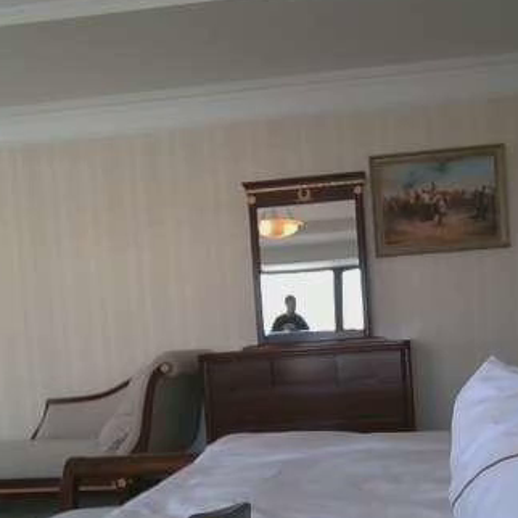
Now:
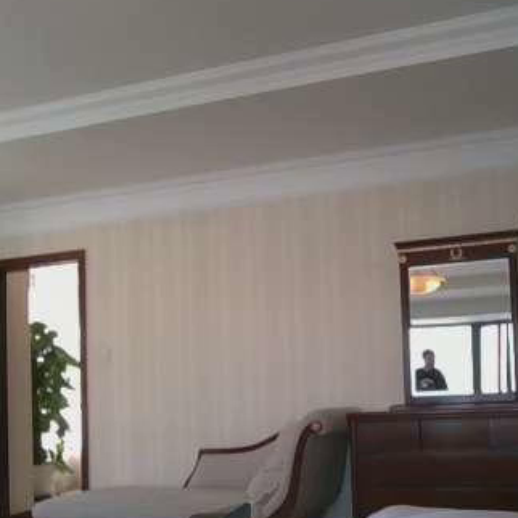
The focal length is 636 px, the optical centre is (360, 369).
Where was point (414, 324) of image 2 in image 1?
[264, 265]
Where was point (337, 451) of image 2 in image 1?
[190, 393]
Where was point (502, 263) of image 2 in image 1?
[350, 204]
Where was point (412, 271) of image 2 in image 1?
[264, 212]
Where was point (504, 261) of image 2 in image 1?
[351, 202]
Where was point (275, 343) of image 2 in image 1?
[123, 287]
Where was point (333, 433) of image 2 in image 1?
[183, 374]
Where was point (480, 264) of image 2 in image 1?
[330, 206]
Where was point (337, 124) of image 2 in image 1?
[175, 56]
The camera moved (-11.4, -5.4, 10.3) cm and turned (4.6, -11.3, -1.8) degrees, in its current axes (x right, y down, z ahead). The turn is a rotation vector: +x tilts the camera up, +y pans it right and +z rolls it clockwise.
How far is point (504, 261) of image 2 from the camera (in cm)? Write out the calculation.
In image 1: (351, 202)
Lens distortion: small
Corrected for the turn = (351, 202) rotated by (-4.6, 11.3, 1.8) degrees = (481, 255)
Parallax in x = 481 - 504 = -23 px
Pixels from centre = 481 - 360 = 121 px
Depth = (focal length * move right - pixels from centre * move ahead) / parallax = (636 * (-11.4) - 121 * 10.3) / (-23) = (-7250.4 - 1246.3) / (-23) = -8496.7 / (-23) = 369.4 cm
